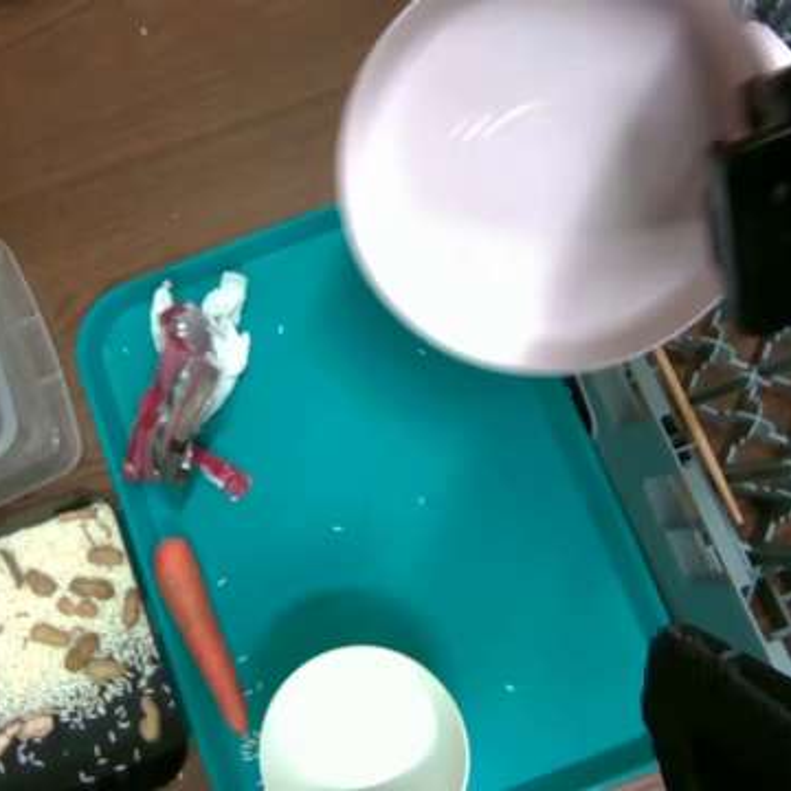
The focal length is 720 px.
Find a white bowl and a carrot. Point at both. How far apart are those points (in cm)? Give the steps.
White bowl: pixel (361, 726), depth ≈ 41.6 cm
Carrot: pixel (176, 563), depth ≈ 45.0 cm
Difference across the image ≈ 14.4 cm
Depth difference = 45.0 − 41.6 = 3.4 cm
Straight-line distance = √(difference across the image² + depth difference²) = √(14.4² + 3.4²) = 14.8 cm
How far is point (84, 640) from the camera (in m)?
0.464
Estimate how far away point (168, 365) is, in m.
0.448
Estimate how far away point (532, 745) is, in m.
0.444
